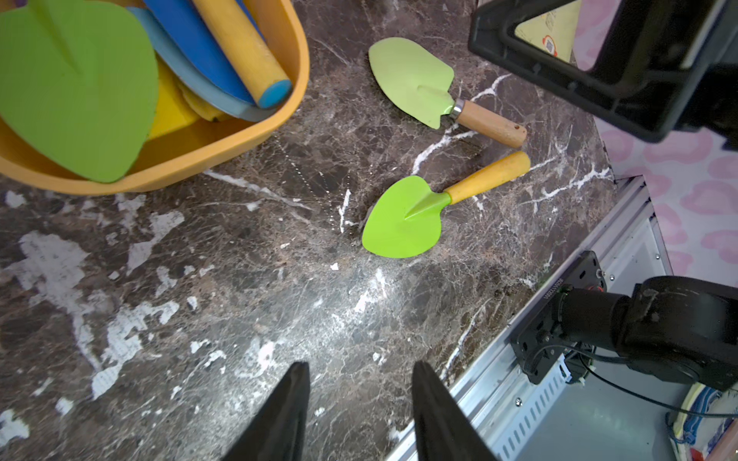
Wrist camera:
[INFO] the pale green shovel at x=416, y=79 distance from fingertips: 264 mm
[INFO] jaw tips to the bright green shovel at x=402, y=219 forward along the gripper's pointing direction: 163 mm
[INFO] sideways alignment to the bright green shovel at x=402, y=219: right 39 mm
